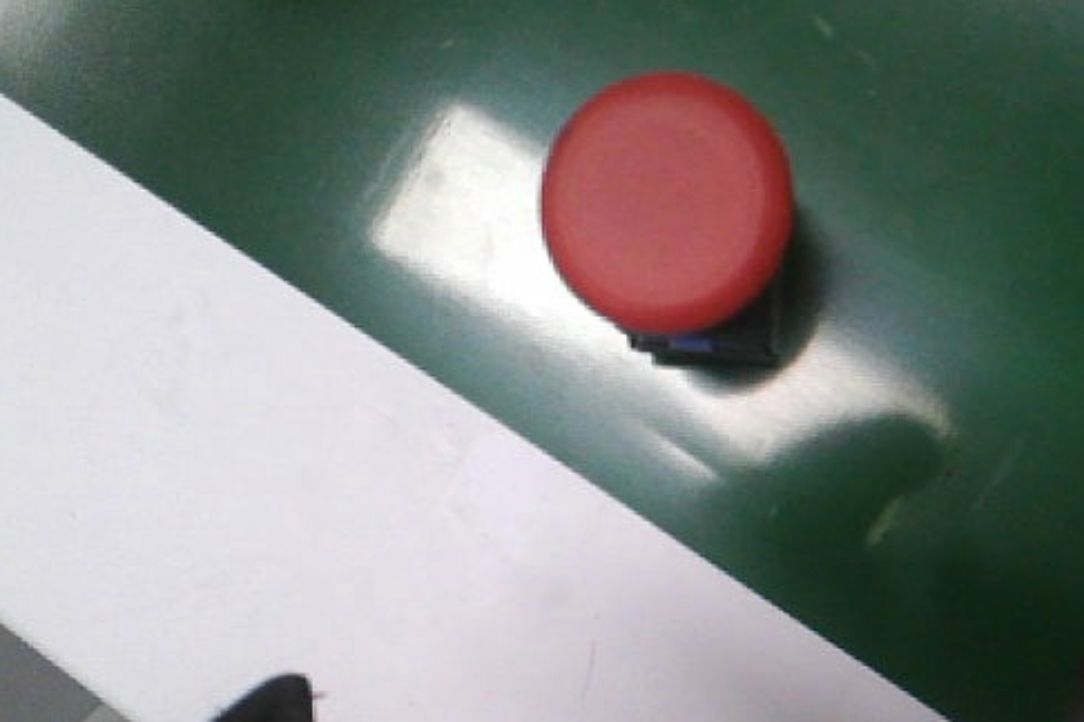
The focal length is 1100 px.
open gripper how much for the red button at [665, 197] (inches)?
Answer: 1.5 inches
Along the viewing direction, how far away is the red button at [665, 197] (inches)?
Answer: 6.3 inches
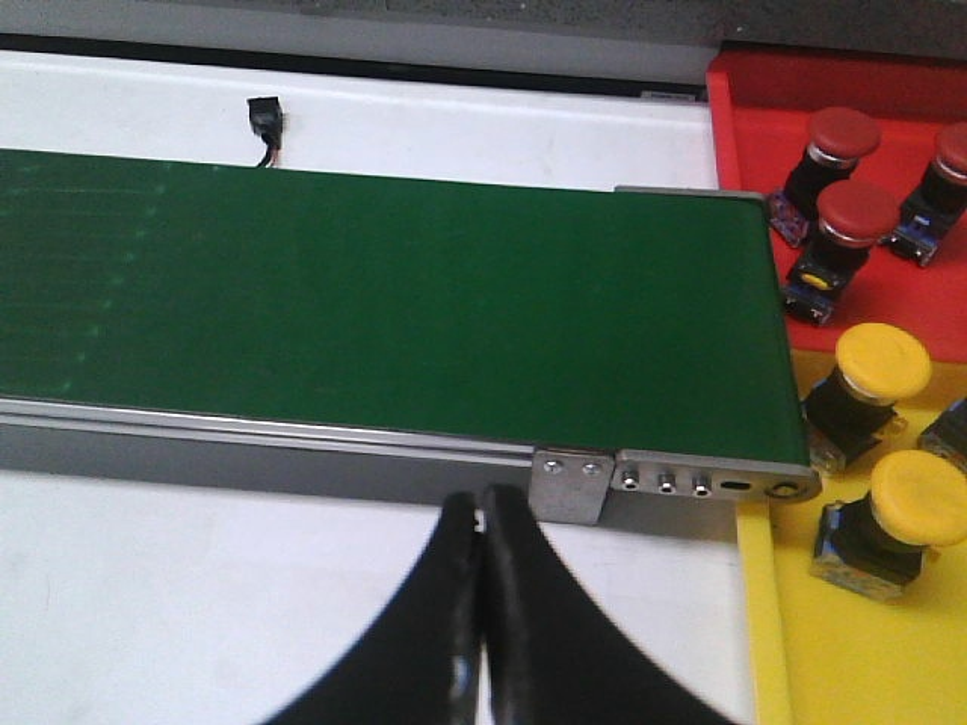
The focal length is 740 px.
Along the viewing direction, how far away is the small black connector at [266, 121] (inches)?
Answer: 19.7 inches
